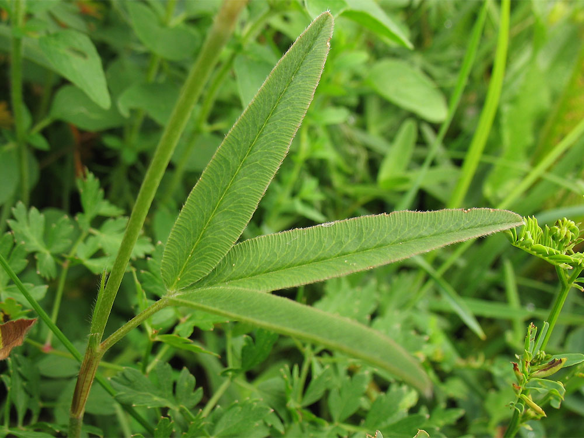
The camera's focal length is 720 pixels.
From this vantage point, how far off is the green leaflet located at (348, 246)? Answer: 0.106 m
